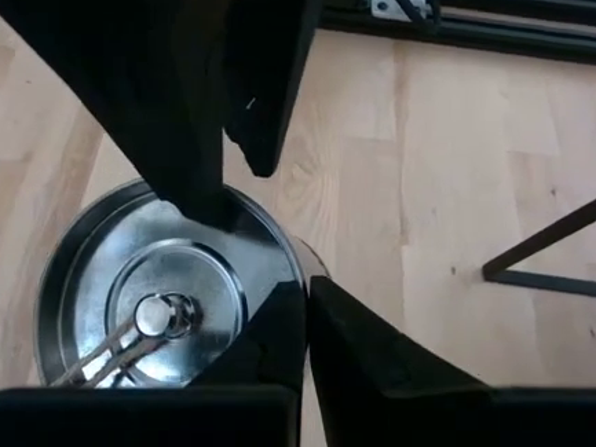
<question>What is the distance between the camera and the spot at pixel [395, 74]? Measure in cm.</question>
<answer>41.0 centimetres</answer>
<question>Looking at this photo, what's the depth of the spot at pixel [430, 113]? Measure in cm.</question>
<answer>39.5 centimetres</answer>
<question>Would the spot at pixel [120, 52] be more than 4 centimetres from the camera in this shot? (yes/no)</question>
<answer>yes</answer>
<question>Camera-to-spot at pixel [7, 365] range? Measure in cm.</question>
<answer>25.6 centimetres</answer>
